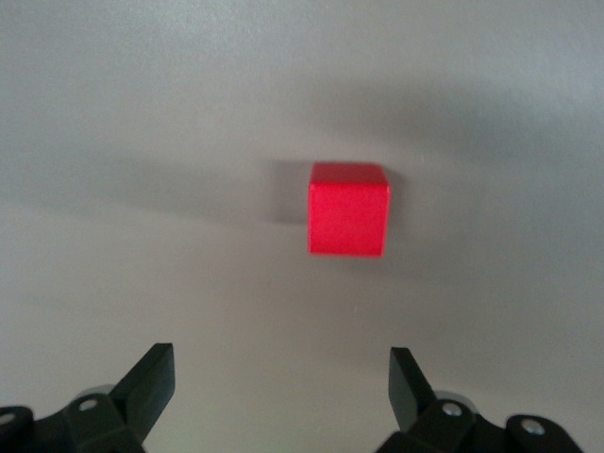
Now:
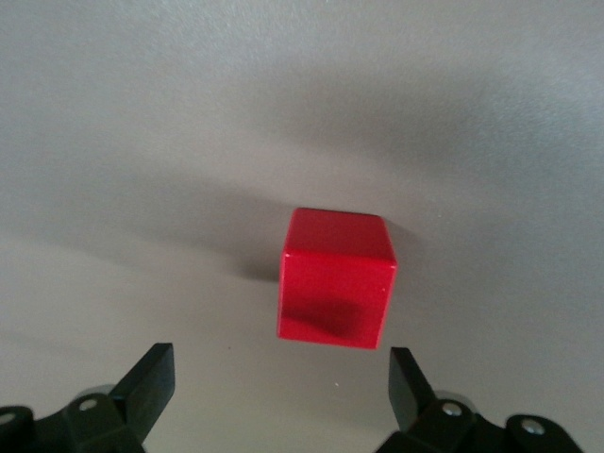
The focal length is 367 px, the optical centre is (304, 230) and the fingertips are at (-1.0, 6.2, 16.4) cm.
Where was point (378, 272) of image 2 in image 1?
[378, 194]
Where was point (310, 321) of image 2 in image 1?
[331, 235]
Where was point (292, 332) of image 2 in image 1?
[318, 246]
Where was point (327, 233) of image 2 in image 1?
[339, 173]
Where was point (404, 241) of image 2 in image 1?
[397, 180]
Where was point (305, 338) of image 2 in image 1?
[328, 251]
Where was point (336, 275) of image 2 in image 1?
[348, 198]
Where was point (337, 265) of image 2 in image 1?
[348, 191]
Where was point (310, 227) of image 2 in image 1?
[327, 170]
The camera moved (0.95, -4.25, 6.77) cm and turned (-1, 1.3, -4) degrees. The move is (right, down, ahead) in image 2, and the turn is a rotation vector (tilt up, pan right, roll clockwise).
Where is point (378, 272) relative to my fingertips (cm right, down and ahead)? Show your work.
Same point in image 1: (378, 194)
Lens distortion: small
Corrected for the turn = (378, 194) rotated by (1, -1.3, 4) degrees = (372, 193)
Shift in y = 193 - 272 = -79 px
Pixels from centre = 193 - 230 = -37 px
Depth = (focal length × move down - pixels from centre × move ahead) / shift = (367 × (-4.25) - (-37) × 6.77) / (-79) = (-1559.75 - (-250.49)) / (-79) = -1309.26 / (-79) = 16.6 cm
Right of the camera = (x - centre x) × depth / focal length = (378 - 304) × 16.6 / 367 = 3.3 cm
Down from the camera = (y - centre y) × depth / focal length = (272 - 230) × 16.6 / 367 = 1.9 cm
From the fingertips = (right, down, depth) - fingertips = (3.3, 1.9, 16.6) - (-1.0, 6.2, 16.4) = (4.3, -4.3, 0.2) cm
If I closed now, would that point be between the fingertips? no
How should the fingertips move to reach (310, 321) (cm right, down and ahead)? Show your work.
Same point in image 1: (331, 235)
Lens distortion: small
Corrected for the turn = (331, 235) rotated by (1, -1.3, 4) degrees = (322, 230)
Shift in y = 230 - 321 = -91 px
Pixels from centre = 230 - 230 = 0 px
Depth = (focal length × move down - pixels from centre × move ahead) / shift = (367 × (-4.25) - 0 × 6.77) / (-91) = (-1559.75 - 0) / (-91) = -1559.75 / (-91) = 17.1 cm
Right of the camera = (x - centre x) × depth / focal length = (310 - 304) × 17.1 / 367 = 0.3 cm
Down from the camera = (y - centre y) × depth / focal length = (321 - 230) × 17.1 / 367 = 4.2 cm
From the fingertips = (right, down, depth) - fingertips = (0.3, 4.2, 17.1) - (-1.0, 6.2, 16.4) = (1.3, -2.0, 0.7) cm
If I closed now, would that point be between the fingertips? no
